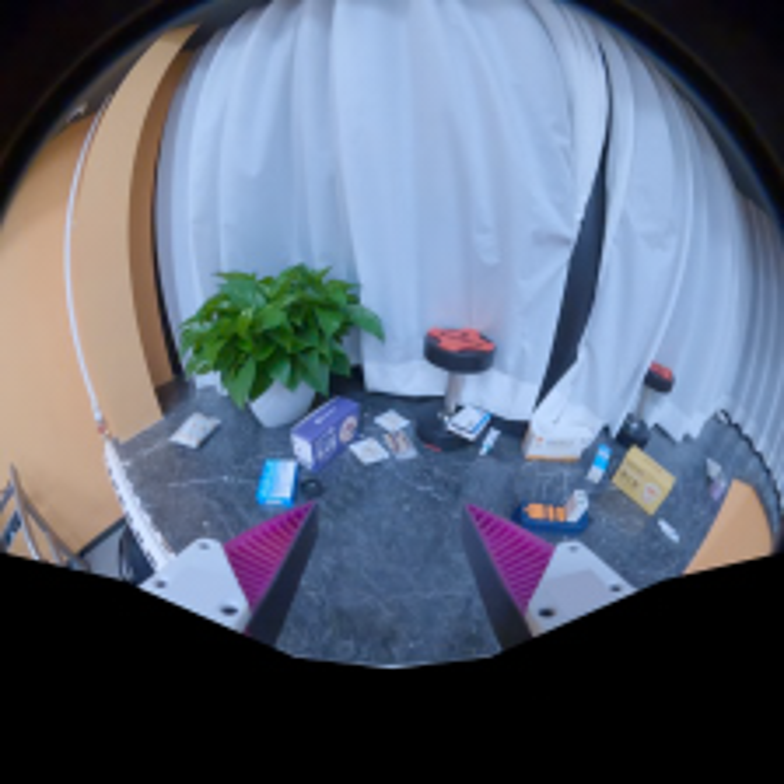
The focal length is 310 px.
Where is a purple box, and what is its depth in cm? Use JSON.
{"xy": [327, 428], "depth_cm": 64.9}
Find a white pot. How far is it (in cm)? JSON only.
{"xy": [281, 407], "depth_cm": 73.1}
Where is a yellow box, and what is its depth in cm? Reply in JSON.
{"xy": [642, 481], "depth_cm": 54.1}
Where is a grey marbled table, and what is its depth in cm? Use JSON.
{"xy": [393, 579], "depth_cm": 44.7}
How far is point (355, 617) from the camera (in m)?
0.378
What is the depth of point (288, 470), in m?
0.612
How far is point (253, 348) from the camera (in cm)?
54.6
